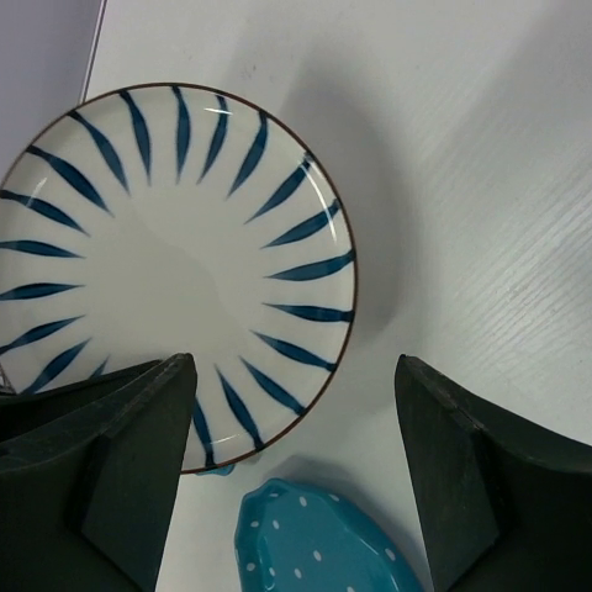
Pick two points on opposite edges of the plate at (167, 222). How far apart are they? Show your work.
Physical size ≈ 20.2 cm
Opposite edges: (1, 186), (344, 346)
Size in the image = sqrt((344 - 1)^2 + (346 - 186)^2) = 378 px
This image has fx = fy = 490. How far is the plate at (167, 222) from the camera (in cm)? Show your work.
Depth = focal length * physical size / size in the image = 490 * 20.2 / 378 = 26.2 cm
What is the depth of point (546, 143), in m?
0.20
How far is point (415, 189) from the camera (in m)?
0.25
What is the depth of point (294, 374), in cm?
24.5
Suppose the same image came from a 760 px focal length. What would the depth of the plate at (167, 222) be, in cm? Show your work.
Depth = focal length * physical size / size in the image = 760 * 20.2 / 378 = 40.6 cm
